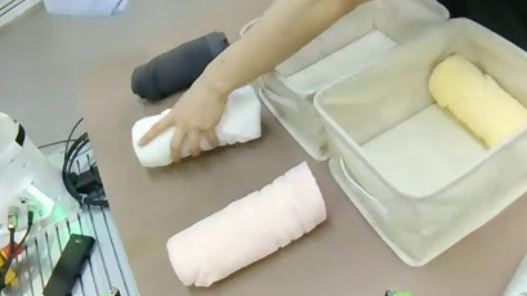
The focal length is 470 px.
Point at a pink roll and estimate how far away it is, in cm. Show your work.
Location: (262, 223)
Edge pixels: (175, 271), (318, 190)
Span in the image = sqrt((318 - 175)**2 + (271 - 190)**2) = 164 px
True span ~ 21.0 cm
Depth = focal length * true span / span in the image = 470 * 21.0 / 164 = 60.2 cm
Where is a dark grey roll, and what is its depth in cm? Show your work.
Location: (173, 70)
Edge pixels: (133, 90), (227, 46)
Span in the image = sqrt((227 - 133)**2 + (90 - 46)**2) = 104 px
True span ~ 20.0 cm
Depth = focal length * true span / span in the image = 470 * 20.0 / 104 = 90.4 cm
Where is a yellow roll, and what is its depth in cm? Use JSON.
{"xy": [463, 89], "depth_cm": 61.7}
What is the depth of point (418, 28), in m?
0.726
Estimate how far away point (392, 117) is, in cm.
68.2
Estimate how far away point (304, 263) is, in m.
0.611
